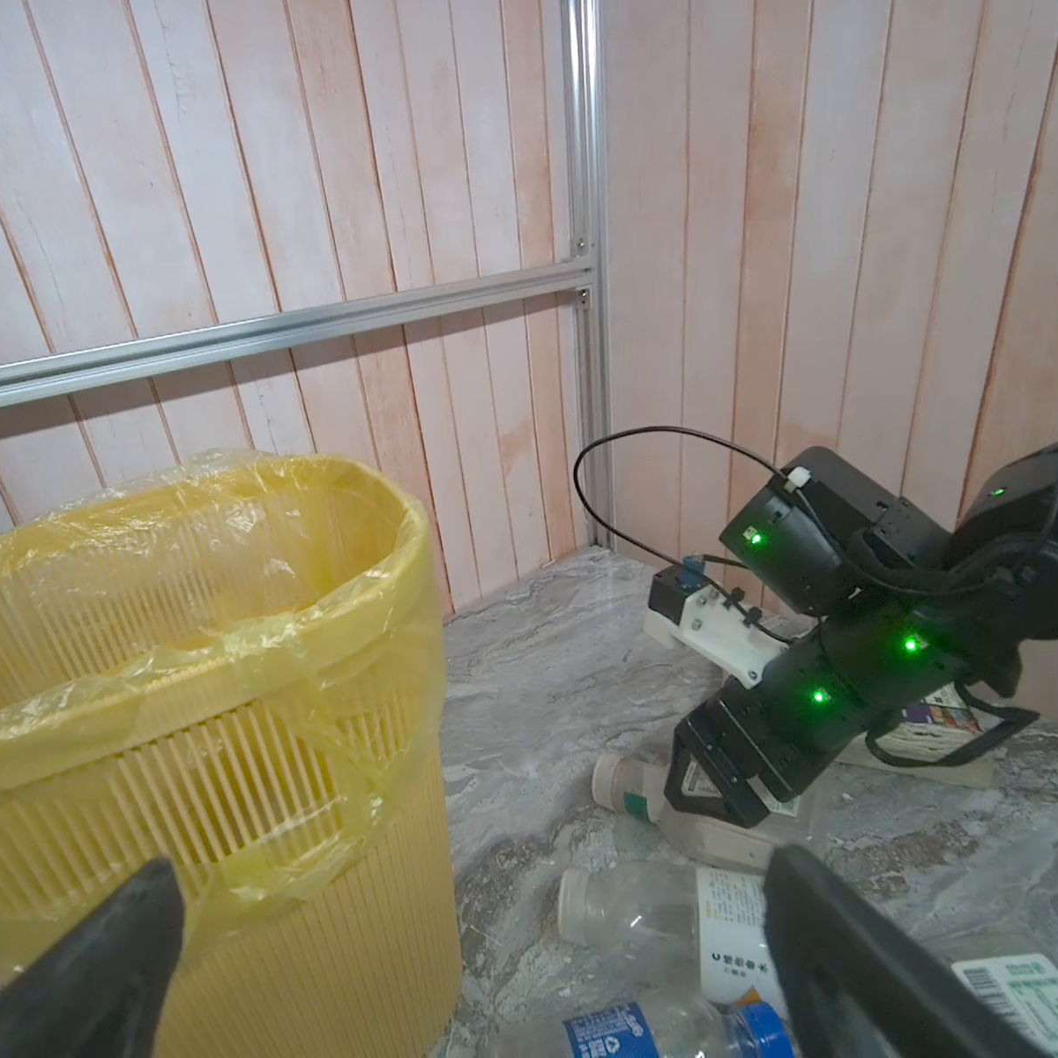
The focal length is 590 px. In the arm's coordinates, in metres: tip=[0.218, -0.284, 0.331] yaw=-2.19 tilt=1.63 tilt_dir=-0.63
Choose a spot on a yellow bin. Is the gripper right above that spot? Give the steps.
Yellow bin: at (158, 677)
Going straight down, the gripper lands: below the image
Offset right in the image: about -0.106 m
Offset up in the image: about 0.100 m
Image right, in the arm's axes = (cos(yaw), sin(yaw)) = (cos(-2.19), sin(-2.19)) = (-0.580, -0.814)
Image up, in the arm's axes = (-sin(yaw), cos(yaw)) = (0.814, -0.580)
Move = offset right * image right + offset up * image up = -0.106 * (-0.580, -0.814) + 0.100 * (0.814, -0.580) = (0.143, 0.028) m
New position = tip + move = (0.218, -0.284) + (0.143, 0.028) = (0.361, -0.256) m
Length of the move = sqrt(0.143^2 + 0.028^2) = 0.146 m
Lined up (within 0.02 m)? 0.146 >= 0.02, so no
